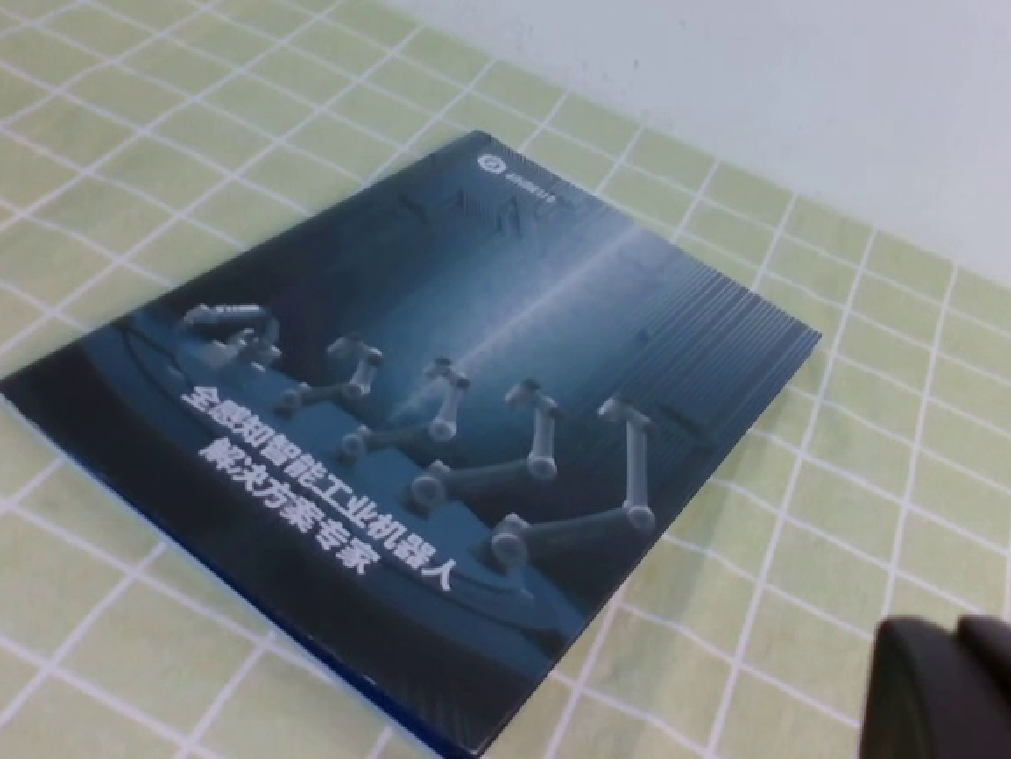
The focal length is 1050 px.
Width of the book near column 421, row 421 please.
20.7 cm

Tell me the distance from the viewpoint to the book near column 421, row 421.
40.4 cm

